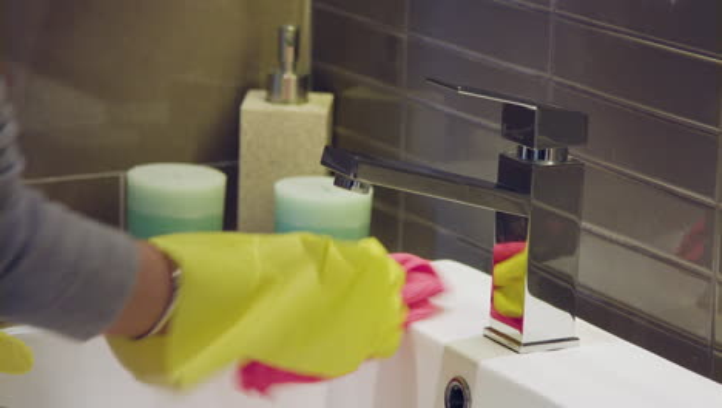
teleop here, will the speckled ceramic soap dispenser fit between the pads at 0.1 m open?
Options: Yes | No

Yes

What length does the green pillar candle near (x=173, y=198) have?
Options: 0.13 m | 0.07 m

0.07 m

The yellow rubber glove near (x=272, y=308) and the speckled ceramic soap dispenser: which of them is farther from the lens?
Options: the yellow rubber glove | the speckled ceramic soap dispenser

the speckled ceramic soap dispenser

